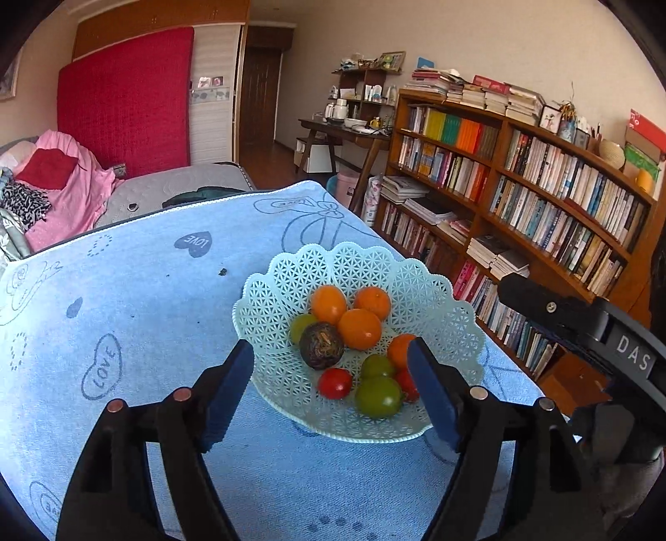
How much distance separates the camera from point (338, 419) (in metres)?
0.153

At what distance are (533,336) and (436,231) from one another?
0.844 m

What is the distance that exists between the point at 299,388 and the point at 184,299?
0.575ft

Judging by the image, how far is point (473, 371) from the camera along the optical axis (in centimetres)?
16.9

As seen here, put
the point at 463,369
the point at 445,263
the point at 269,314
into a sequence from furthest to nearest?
the point at 445,263
the point at 269,314
the point at 463,369

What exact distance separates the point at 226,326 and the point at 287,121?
4764mm

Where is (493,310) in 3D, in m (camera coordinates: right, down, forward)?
(0.912, 0.198, 1.216)

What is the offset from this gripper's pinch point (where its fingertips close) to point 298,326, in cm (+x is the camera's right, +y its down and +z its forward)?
(-2.8, 1.1, 9.5)

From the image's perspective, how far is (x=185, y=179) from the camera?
1536mm

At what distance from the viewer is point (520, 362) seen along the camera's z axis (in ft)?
3.517

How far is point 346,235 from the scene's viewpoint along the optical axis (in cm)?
41.0

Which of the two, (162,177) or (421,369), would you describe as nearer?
(421,369)

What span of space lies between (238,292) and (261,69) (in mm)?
5629

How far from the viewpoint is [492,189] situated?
1.062 meters

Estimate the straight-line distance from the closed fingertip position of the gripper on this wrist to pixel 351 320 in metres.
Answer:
0.098

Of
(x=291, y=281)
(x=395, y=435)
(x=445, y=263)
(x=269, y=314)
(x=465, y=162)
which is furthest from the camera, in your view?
(x=445, y=263)

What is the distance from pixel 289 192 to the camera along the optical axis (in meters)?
0.540

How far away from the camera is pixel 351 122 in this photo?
1728 mm

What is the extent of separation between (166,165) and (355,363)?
119.37 inches

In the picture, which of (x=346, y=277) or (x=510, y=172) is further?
(x=510, y=172)

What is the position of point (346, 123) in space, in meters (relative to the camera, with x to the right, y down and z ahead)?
(0.127, -1.175, 1.741)

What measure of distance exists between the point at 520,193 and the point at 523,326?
2.251ft

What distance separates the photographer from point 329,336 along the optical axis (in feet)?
0.672

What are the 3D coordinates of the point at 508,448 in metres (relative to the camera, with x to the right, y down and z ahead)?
(0.168, 0.163, 0.154)

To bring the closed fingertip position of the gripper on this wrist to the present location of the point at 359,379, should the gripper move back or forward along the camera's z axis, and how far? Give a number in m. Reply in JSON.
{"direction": "forward", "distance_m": 0.066}

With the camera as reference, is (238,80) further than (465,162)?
Yes

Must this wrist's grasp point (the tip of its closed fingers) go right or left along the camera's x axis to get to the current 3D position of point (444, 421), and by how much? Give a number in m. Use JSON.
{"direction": "right", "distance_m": 0.037}
